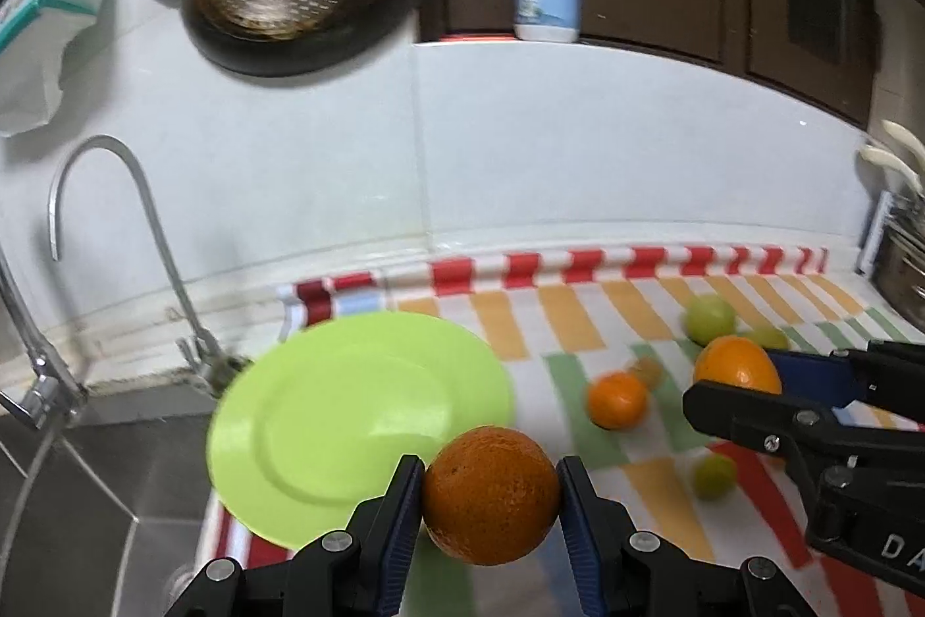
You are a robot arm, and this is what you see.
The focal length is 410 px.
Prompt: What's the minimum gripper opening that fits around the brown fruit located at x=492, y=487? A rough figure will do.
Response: 4 centimetres

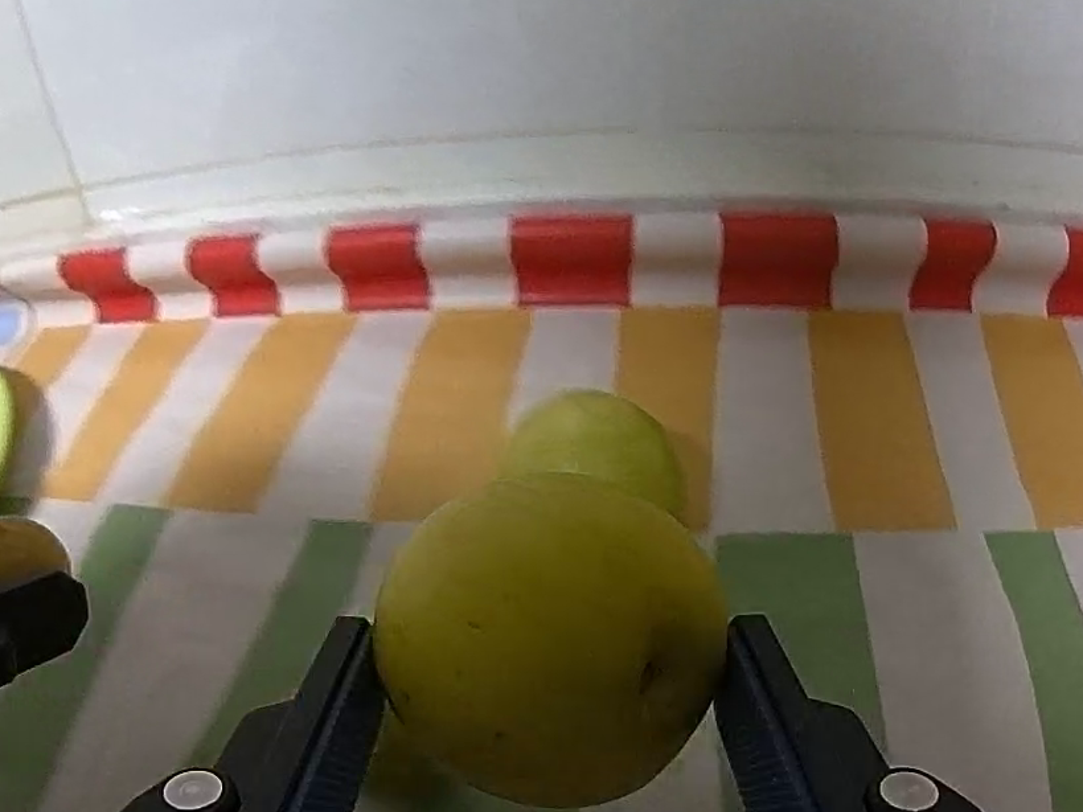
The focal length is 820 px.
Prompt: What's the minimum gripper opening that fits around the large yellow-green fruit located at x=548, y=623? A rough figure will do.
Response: 5 centimetres

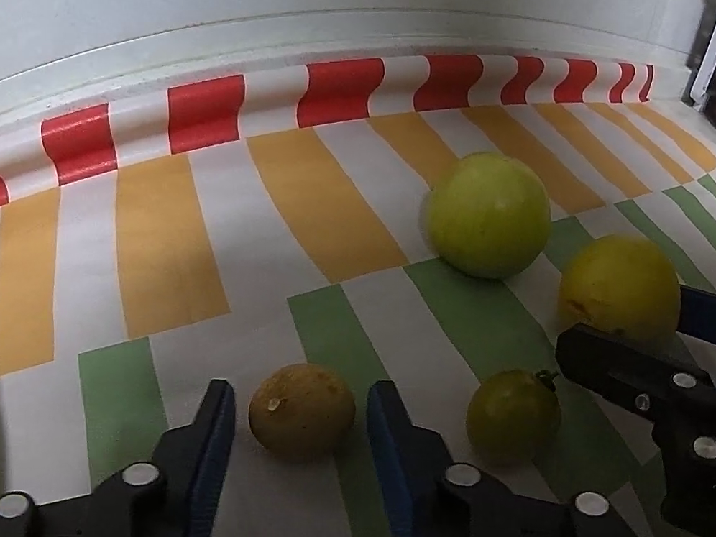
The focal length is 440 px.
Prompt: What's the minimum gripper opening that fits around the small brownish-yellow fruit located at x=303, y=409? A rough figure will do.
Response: 3 centimetres

